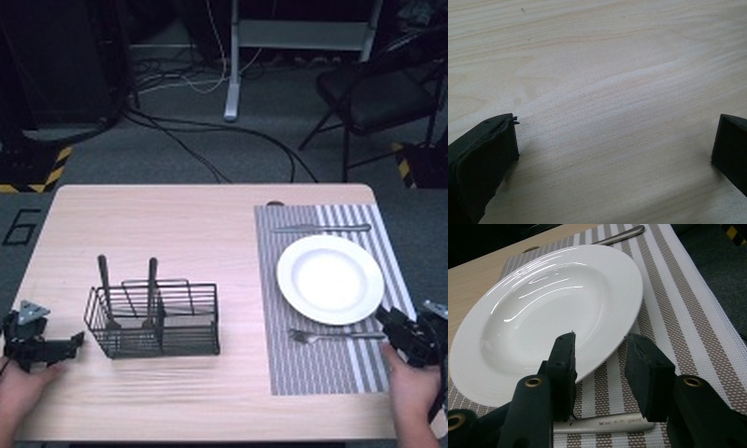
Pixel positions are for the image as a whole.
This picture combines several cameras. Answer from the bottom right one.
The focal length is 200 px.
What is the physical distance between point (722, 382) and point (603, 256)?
170 mm

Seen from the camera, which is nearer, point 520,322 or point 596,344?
point 596,344

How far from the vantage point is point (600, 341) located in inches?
6.35

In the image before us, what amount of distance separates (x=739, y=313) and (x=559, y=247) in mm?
857

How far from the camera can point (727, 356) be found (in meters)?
0.154

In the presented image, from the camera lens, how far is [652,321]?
19.6cm

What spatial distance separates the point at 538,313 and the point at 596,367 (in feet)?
0.469

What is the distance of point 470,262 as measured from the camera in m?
0.484

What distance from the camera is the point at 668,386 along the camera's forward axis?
2.92 inches

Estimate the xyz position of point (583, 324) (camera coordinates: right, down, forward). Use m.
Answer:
(-0.016, -0.012, 0.216)

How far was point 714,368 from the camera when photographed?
152mm

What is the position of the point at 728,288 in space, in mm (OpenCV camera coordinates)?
(616, -227, 996)

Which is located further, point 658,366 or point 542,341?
point 542,341

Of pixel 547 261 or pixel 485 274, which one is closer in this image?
pixel 547 261

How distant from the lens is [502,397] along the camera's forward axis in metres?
0.151

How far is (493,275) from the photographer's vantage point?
0.386 meters

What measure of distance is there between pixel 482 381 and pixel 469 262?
453 millimetres
